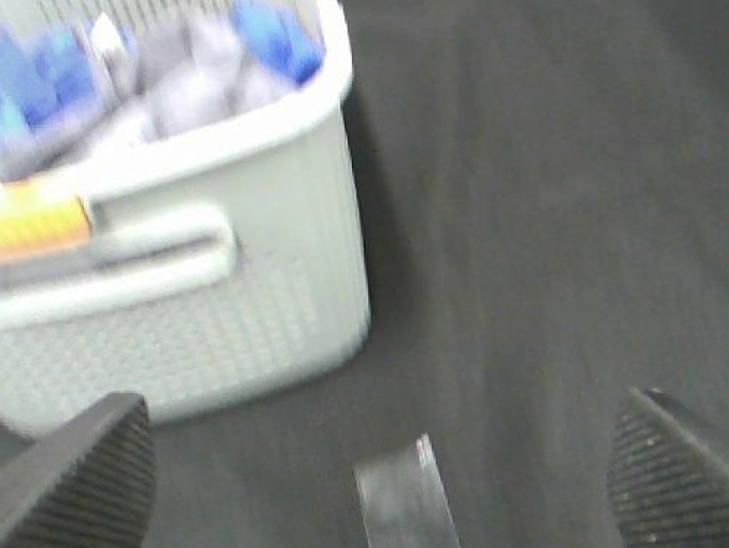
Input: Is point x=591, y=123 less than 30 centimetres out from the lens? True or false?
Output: false
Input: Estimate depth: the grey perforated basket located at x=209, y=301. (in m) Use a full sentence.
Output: Seen from the camera, the grey perforated basket located at x=209, y=301 lies at a depth of 0.361 metres.
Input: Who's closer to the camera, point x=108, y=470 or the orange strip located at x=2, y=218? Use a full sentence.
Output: For point x=108, y=470 versus the orange strip located at x=2, y=218, closer to the camera is point x=108, y=470.
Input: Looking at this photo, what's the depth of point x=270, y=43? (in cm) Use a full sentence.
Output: The range from the camera to point x=270, y=43 is 52.1 centimetres.
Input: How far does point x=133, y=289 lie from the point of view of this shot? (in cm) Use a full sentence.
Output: Seen from the camera, point x=133, y=289 lies at a depth of 33.6 centimetres.
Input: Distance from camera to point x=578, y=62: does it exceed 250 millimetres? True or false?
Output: true
